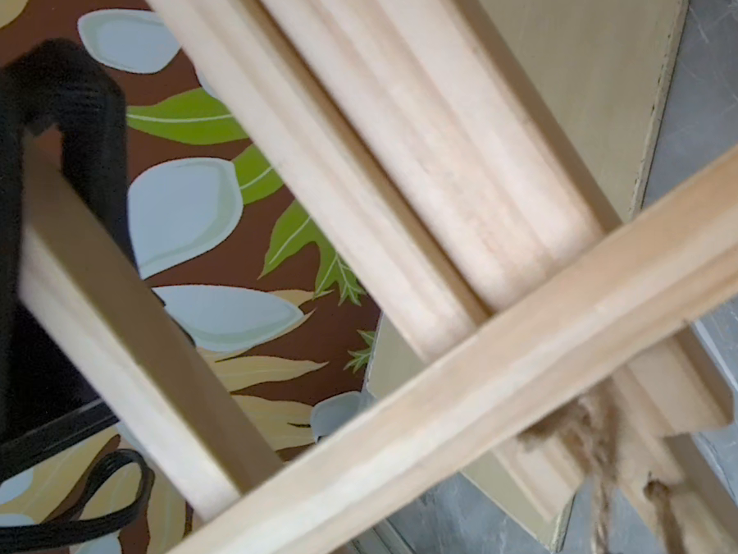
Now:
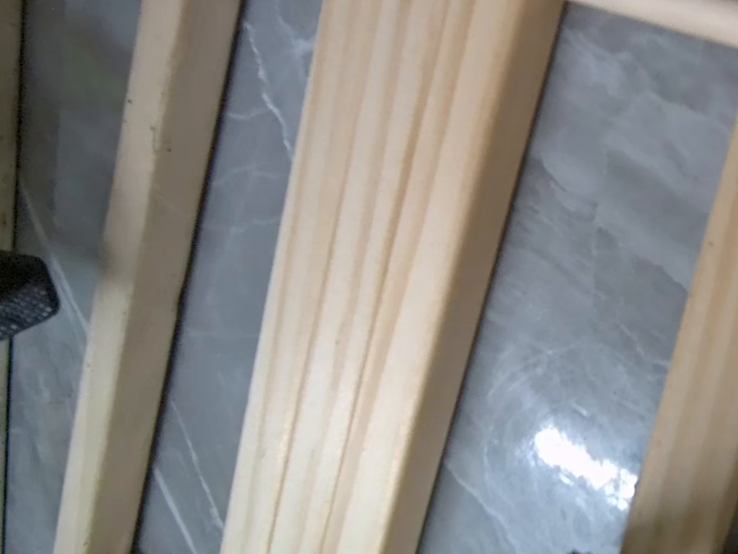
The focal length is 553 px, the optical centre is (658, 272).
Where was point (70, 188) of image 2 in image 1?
hidden
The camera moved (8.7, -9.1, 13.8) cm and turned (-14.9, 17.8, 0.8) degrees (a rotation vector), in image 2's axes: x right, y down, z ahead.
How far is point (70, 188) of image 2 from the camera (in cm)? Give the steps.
Same point in image 1: hidden, so can't triangulate
Depth ≈ 16.5 cm
